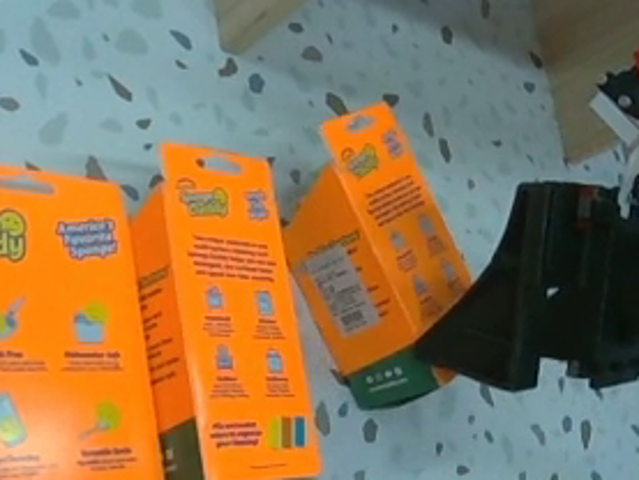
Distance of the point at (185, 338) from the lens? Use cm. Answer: 39.0 centimetres.
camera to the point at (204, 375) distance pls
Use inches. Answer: Its depth is about 15.3 inches.
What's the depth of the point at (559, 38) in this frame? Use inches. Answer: About 34.0 inches.
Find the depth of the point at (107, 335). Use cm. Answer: I'd say 39.2 centimetres.
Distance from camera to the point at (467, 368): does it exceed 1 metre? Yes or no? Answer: No.
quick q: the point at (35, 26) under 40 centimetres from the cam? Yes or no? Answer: No.
